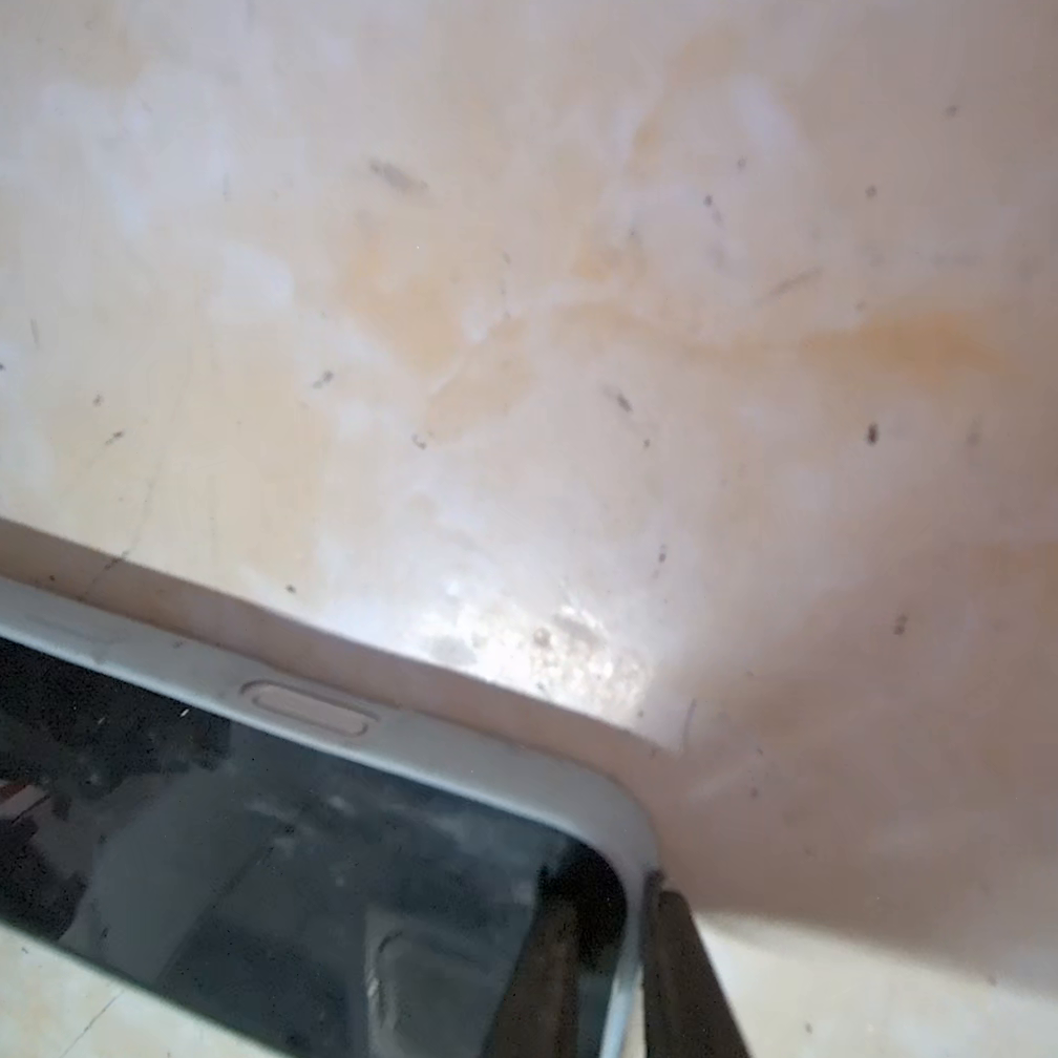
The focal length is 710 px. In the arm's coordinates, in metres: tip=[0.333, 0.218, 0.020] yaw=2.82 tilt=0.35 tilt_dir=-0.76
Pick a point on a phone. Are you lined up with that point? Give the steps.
Phone: pixel (271, 844)
Going straight down, the gripper lands at: (603, 950)
Gap right in the picture: about -0.052 m
Gap up in the picture: about 0.005 m
Picture right, in the arm's axes = (cos(yaw), sin(yaw)) = (cos(2.82), sin(2.82)) = (-0.949, 0.316)
Picture up, in the arm's axes = (-sin(yaw), cos(yaw)) = (-0.316, -0.949)
Move = gap right * picture right + gap up * picture up = -0.052 * (-0.949, 0.316) + 0.005 * (-0.316, -0.949) = (0.048, -0.021) m
Goal = tip + move = (0.333, 0.218) + (0.048, -0.021) = (0.381, 0.197) m
Distance to move = sqrt(0.048^2 + (-0.021)^2) = 0.052 m
Lined up (within 0.02 m)? 0.052 >= 0.02, so no
